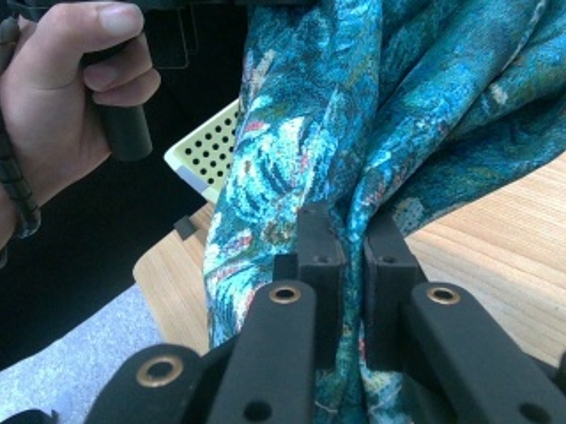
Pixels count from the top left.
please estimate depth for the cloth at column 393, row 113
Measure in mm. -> 102
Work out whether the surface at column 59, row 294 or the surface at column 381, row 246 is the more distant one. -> surface at column 59, row 294
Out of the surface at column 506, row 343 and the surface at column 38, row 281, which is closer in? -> surface at column 506, row 343
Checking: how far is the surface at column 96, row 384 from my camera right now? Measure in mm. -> 1296
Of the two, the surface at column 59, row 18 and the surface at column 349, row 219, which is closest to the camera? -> surface at column 349, row 219
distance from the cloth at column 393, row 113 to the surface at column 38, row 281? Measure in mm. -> 1184
